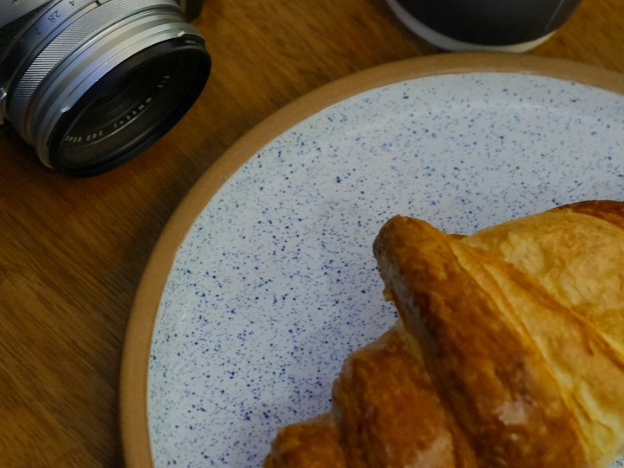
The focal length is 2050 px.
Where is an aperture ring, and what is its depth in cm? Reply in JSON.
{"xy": [84, 37], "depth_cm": 51.3}
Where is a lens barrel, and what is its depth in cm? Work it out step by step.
Location: (103, 72)
Edge pixels: (25, 139), (180, 4)
Span in pixels = √((180 - 25)² + (139 - 4)²) = 206 px
Actual span ≈ 5.2 cm
Depth = focal length × actual span / span in pixels = 2050 × 5.2 / 206 = 51.7 cm
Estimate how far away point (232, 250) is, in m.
0.529
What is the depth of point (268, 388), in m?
0.510
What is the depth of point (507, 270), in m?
0.492
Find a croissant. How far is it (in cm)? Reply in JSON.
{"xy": [486, 385], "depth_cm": 46.9}
